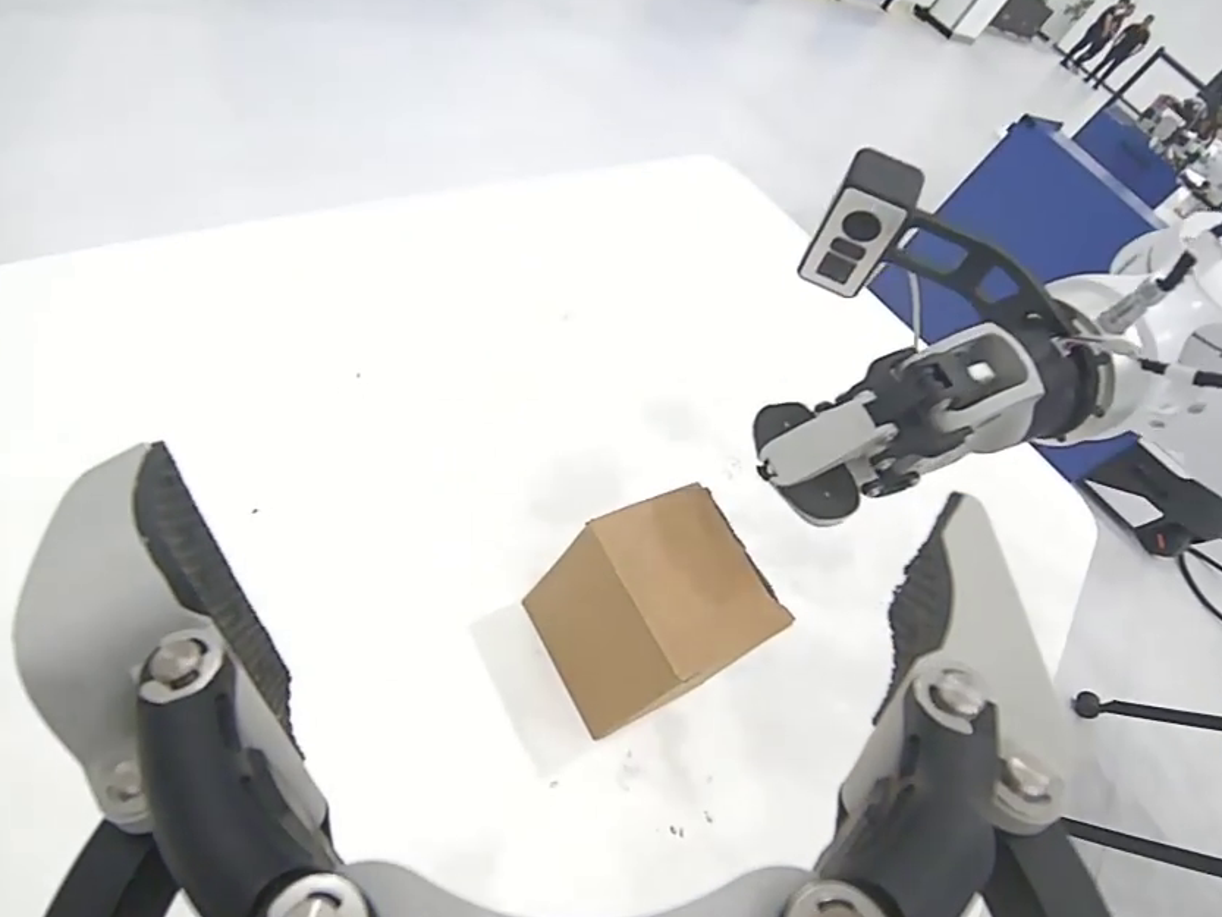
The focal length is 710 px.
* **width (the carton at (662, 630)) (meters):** 0.11
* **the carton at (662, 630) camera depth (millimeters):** 300
